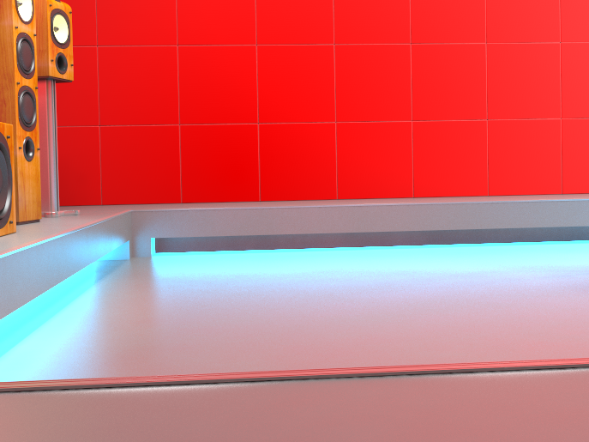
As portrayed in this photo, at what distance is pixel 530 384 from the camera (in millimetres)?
637

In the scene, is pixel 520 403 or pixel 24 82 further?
pixel 24 82

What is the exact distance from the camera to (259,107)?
4839mm

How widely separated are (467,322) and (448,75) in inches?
121

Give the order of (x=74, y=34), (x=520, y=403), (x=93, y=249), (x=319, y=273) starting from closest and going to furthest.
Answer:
(x=520, y=403) < (x=93, y=249) < (x=319, y=273) < (x=74, y=34)

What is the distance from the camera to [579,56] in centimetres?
498

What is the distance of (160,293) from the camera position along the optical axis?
278 centimetres

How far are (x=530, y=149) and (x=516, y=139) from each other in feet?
0.38

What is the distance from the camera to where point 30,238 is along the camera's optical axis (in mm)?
2303

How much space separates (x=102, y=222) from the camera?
317 cm

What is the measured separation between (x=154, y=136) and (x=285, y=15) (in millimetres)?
1137

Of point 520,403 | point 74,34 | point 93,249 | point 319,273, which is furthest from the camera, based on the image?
point 74,34

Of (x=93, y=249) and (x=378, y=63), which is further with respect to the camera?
(x=378, y=63)

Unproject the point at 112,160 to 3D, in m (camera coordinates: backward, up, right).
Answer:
(-4.79, 0.38, -1.15)

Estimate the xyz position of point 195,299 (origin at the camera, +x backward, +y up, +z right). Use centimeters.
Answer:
(-263, -27, -34)

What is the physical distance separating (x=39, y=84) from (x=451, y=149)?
104 inches

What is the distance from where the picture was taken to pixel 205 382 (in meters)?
0.66

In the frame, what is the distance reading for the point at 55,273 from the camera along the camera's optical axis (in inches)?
92.0

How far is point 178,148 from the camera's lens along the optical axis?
4818 mm

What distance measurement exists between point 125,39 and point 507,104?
2.50 metres

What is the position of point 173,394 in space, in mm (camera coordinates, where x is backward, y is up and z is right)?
(-633, -143, -100)

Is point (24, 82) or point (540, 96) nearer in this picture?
point (24, 82)

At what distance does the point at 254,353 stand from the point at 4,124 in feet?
3.94
